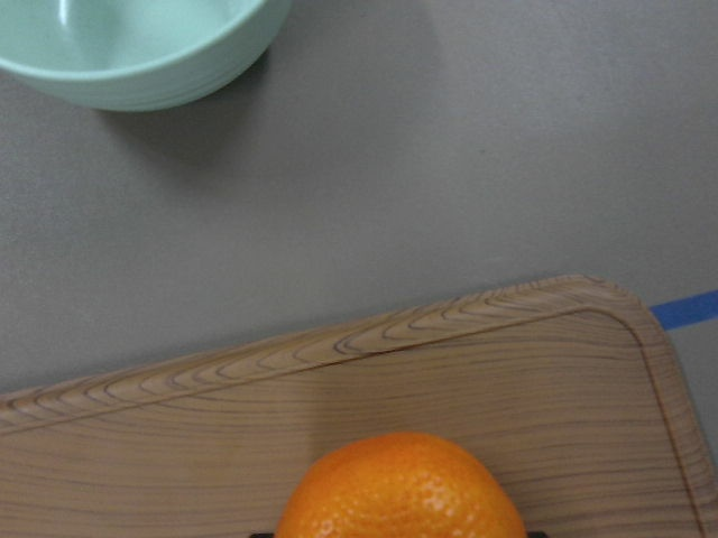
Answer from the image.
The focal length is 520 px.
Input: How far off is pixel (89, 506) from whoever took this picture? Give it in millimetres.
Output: 163
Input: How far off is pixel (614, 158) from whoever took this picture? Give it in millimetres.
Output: 203
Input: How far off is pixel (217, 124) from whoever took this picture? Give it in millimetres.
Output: 210
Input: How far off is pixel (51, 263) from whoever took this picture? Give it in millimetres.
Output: 198
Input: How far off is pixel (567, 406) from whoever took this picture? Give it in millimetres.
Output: 168
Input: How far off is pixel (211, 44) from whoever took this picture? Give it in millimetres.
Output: 159
